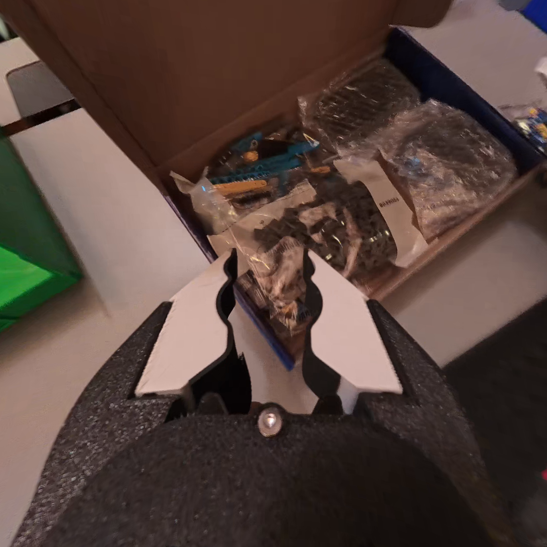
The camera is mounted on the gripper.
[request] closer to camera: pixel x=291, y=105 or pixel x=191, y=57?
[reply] pixel x=191, y=57
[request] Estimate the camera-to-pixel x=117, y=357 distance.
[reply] 70 mm
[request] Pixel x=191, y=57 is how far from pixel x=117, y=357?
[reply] 199 mm
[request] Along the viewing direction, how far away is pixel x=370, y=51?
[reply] 273 mm
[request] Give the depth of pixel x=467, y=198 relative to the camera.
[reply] 233 mm
